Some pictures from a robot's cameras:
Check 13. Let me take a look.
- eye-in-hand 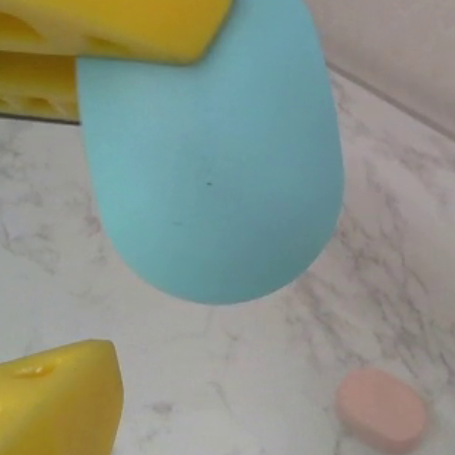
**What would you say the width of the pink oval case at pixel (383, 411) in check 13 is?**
60 millimeters

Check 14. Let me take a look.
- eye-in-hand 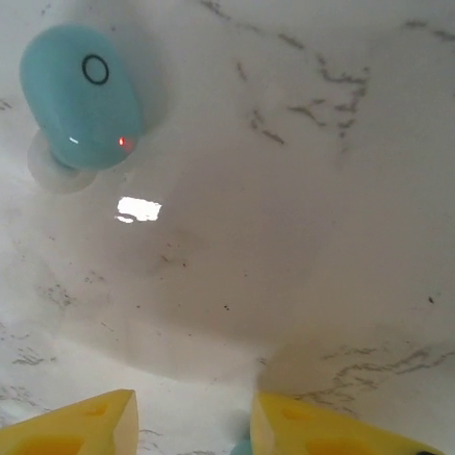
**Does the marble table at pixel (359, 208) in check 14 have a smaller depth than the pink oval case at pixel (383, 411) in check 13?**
yes

